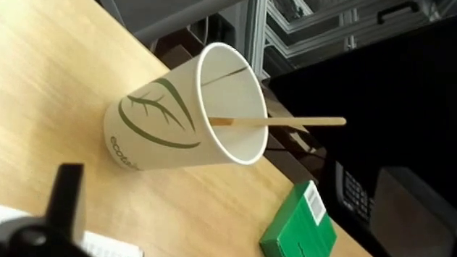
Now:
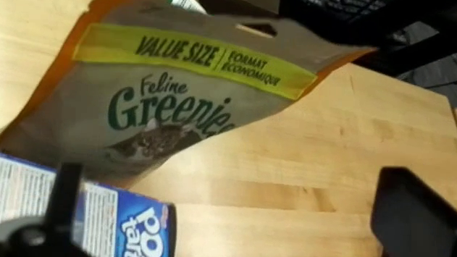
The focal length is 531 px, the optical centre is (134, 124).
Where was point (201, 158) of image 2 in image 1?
out of view
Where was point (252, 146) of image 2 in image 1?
out of view
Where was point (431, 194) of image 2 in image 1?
on the gripper
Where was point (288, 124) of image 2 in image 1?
out of view
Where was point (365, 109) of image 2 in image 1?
out of view
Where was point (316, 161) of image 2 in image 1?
out of view
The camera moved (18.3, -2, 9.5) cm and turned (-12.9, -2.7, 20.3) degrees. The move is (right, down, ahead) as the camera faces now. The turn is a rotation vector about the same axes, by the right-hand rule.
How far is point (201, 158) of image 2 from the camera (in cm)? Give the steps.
Match in image 1: out of view, so can't triangulate
Estimated depth ≈ 48.8 cm
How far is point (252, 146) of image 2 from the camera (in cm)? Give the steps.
Match in image 1: out of view, so can't triangulate
Estimated depth ≈ 53.8 cm
